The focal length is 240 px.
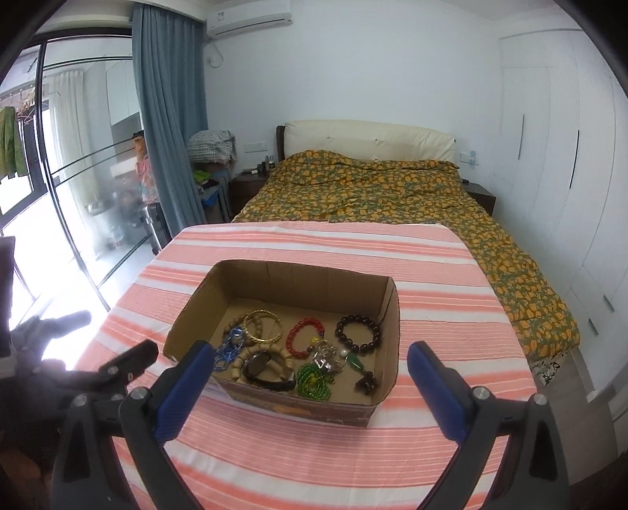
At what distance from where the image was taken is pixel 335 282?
14.59 inches

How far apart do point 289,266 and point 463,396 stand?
0.33m

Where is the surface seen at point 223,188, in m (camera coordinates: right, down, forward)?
(-0.860, -0.823, 2.179)

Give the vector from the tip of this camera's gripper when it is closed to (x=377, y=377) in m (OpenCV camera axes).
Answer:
(0.090, 0.107, 0.164)

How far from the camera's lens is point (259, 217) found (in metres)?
1.40

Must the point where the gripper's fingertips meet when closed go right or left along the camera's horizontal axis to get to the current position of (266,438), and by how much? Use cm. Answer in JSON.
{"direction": "left", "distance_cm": 5.6}

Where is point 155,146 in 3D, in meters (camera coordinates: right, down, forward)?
(-1.107, -0.897, 1.293)

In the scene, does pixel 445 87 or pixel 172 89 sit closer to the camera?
pixel 172 89

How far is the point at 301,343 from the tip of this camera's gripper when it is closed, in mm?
250

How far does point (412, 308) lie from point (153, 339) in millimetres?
487

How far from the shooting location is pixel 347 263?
1.743 feet

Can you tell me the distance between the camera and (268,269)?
388 millimetres

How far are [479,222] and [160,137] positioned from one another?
2.28 m

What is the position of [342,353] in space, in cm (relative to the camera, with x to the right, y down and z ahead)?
(4.8, 12.1, 33.8)

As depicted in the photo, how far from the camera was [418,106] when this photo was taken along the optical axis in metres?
1.74

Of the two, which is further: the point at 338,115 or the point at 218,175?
the point at 218,175

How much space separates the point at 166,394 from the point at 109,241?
3.27 meters

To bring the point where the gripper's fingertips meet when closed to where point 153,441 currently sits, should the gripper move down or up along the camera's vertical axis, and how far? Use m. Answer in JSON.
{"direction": "down", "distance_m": 0.016}

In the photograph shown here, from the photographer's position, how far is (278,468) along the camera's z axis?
0.21 metres

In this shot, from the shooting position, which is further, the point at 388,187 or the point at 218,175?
the point at 218,175

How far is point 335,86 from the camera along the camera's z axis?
1.76 m

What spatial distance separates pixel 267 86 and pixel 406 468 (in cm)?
265.8

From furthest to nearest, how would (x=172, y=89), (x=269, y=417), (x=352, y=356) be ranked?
(x=172, y=89) > (x=352, y=356) > (x=269, y=417)

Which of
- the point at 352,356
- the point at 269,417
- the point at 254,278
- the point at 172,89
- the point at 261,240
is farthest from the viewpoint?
the point at 172,89

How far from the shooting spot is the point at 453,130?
180.1cm

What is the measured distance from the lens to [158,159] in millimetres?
1361

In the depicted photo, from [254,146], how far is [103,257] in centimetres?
225.5
